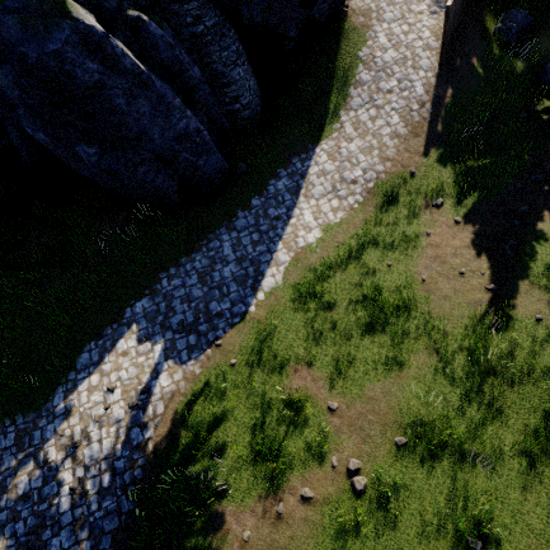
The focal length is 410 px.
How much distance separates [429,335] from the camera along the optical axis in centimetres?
985

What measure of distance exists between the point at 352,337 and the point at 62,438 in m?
7.68

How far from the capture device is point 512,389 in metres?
8.53

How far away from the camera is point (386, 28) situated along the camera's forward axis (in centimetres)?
1621

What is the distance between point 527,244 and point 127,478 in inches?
468

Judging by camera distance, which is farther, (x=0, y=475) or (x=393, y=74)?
(x=393, y=74)

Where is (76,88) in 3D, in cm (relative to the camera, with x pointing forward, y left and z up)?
(1157, 493, 462)

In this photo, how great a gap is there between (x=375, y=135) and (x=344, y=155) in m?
1.27

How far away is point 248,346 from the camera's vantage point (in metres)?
10.8

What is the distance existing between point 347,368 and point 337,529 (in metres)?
3.58

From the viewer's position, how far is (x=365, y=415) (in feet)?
29.4

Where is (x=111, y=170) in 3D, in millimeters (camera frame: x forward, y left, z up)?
(13636, 4945, 3087)

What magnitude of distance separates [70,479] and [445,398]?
898 cm

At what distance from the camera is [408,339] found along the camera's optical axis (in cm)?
991

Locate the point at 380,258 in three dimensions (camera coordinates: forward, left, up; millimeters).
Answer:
(11712, -3127, 422)

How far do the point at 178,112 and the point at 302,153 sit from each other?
452 centimetres

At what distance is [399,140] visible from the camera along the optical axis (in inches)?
551

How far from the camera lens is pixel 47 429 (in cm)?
1055

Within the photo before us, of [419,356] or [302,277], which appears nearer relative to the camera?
[419,356]

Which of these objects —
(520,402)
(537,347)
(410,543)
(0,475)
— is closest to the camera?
(410,543)

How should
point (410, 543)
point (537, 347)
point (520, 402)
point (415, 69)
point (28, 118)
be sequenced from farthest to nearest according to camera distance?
1. point (415, 69)
2. point (28, 118)
3. point (537, 347)
4. point (520, 402)
5. point (410, 543)

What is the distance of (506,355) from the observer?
8.89m

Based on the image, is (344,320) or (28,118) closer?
(344,320)
